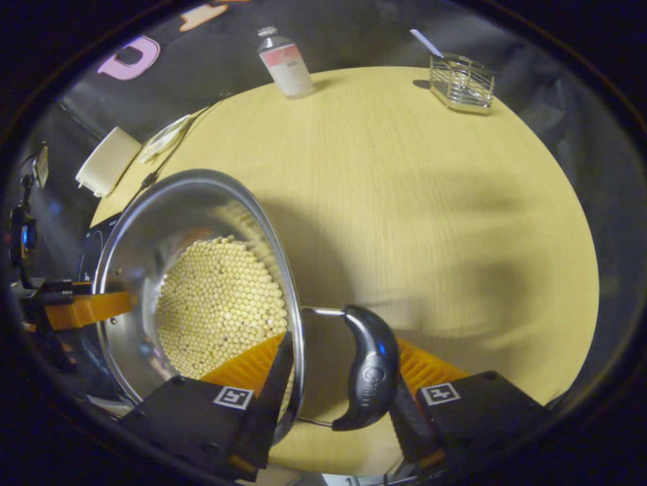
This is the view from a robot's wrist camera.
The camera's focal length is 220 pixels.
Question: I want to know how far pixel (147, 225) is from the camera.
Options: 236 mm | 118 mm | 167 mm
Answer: 167 mm

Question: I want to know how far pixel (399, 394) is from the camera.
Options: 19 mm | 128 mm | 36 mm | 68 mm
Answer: 68 mm

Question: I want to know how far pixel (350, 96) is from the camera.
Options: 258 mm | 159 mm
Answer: 258 mm

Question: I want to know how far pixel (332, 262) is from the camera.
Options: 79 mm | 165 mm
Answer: 165 mm

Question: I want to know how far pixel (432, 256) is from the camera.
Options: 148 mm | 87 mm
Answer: 148 mm

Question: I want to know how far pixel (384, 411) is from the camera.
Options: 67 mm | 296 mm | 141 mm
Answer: 67 mm

